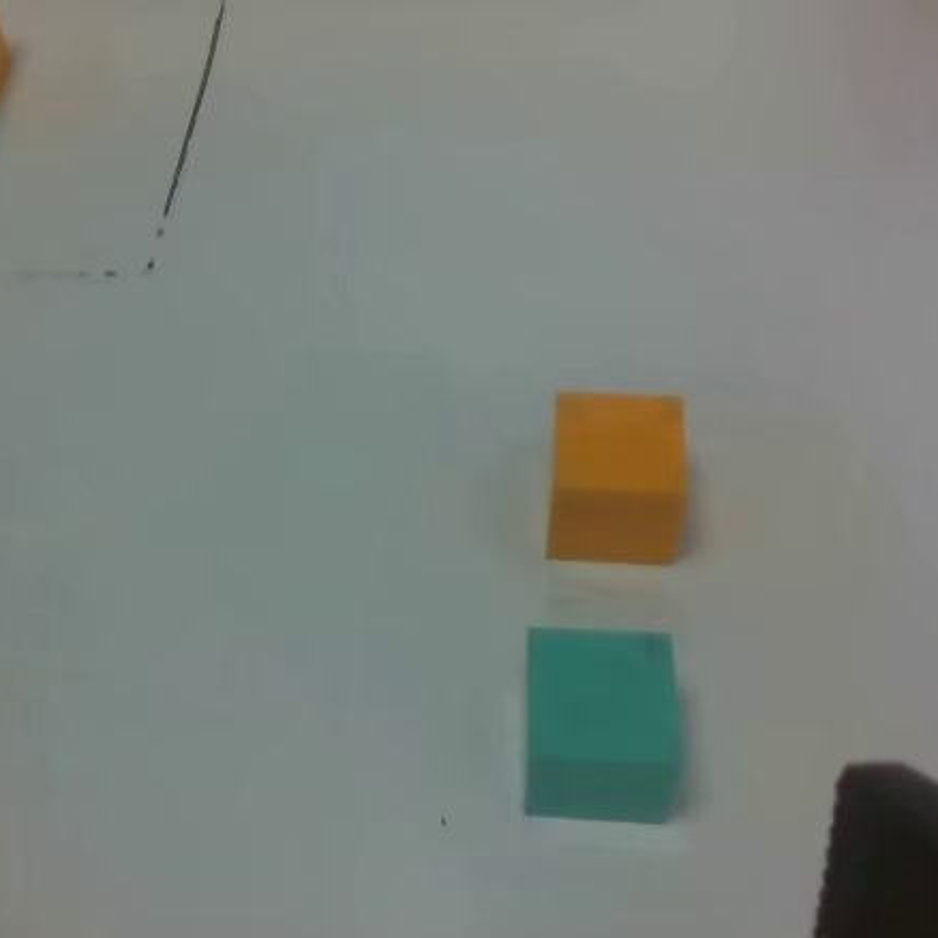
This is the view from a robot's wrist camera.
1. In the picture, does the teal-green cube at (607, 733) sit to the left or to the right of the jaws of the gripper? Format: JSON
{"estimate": "right"}
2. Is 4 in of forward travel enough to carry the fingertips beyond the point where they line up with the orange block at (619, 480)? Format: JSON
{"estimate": false}
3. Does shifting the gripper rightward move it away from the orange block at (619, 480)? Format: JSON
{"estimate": false}
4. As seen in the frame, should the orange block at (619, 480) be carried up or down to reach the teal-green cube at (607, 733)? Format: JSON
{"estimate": "down"}
